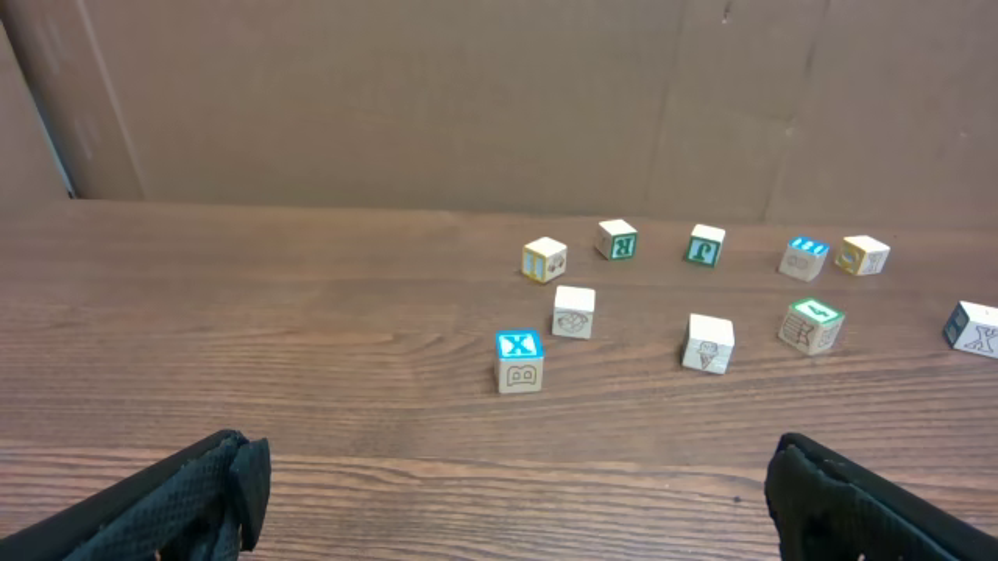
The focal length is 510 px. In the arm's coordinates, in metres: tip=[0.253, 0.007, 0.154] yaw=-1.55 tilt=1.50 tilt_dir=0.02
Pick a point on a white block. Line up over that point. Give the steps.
White block: pixel (573, 298)
Going straight down, the gripper lands: below the picture
Offset right in the picture: about 0.061 m
Offset up in the picture: about 0.274 m
Picture right, in the arm's axes = (cos(yaw), sin(yaw)) = (cos(-1.55), sin(-1.55)) = (0.021, -1.000)
Picture up, in the arm's axes = (-sin(yaw), cos(yaw)) = (1.000, 0.021)
Move = offset right * picture right + offset up * picture up = 0.061 * (0.021, -1.000) + 0.274 * (1.000, 0.021) = (0.275, -0.055) m
Target = tip + move = (0.253, 0.007) + (0.275, -0.055) = (0.528, -0.048) m
Distance to move = sqrt(0.275^2 + (-0.055)^2) = 0.280 m
Lined up before the move (within 0.02 m)? 0.280 >= 0.02, so no
